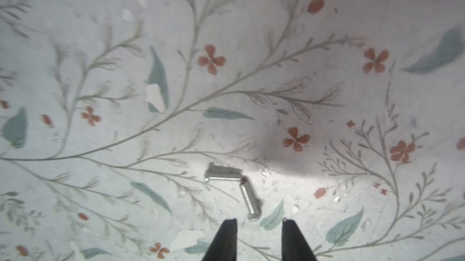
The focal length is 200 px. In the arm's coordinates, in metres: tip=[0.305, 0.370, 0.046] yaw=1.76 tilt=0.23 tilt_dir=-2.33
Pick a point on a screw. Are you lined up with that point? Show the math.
Screw: pixel (252, 203)
Going straight down, the gripper lands at: (266, 189)
Error right in the picture ≈ -0.009 m
Error up in the picture ≈ -0.010 m
Picture right, in the arm's axes = (cos(yaw), sin(yaw)) = (cos(1.76), sin(1.76)) = (-0.188, 0.982)
Picture up, in the arm's axes = (-sin(yaw), cos(yaw)) = (-0.982, -0.188)
Move = error right × picture right + error up × picture up = -0.009 × (-0.188, 0.982) + (-0.010) × (-0.982, -0.188) = (0.012, -0.007) m
Target = tip + move = (0.305, 0.370) + (0.012, -0.007) = (0.317, 0.363) m
Length of the move = √(0.012² + (-0.007)²) = 0.014 m
Lined up (within 0.02 m)? 0.014 < 0.02, so yes
